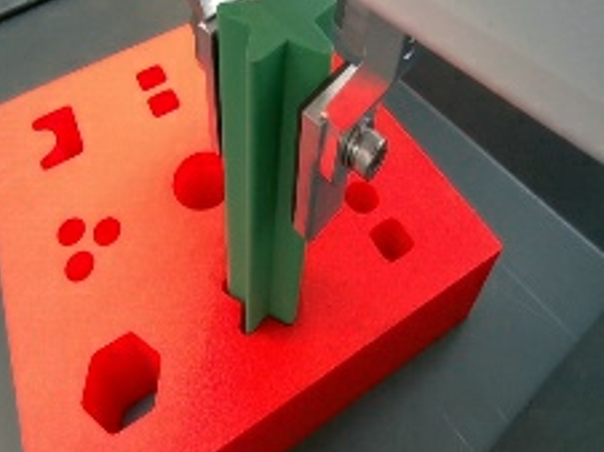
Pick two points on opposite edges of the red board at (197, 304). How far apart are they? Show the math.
Physical size ~ 23.7 cm
Endpoints: (38, 88), (296, 439)
Size in the image = sqrt((296 - 38)**2 + (439 - 88)**2) = 436 px
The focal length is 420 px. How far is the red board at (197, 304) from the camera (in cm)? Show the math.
Distance = focal length * physical size / size in the image = 420 * 23.7 / 436 = 22.8 cm
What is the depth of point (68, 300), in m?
0.201
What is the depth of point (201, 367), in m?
0.182
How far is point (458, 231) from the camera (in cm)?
21.3
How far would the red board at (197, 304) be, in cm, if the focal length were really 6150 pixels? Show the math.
Distance = focal length * physical size / size in the image = 6150 * 23.7 / 436 = 334.3 cm
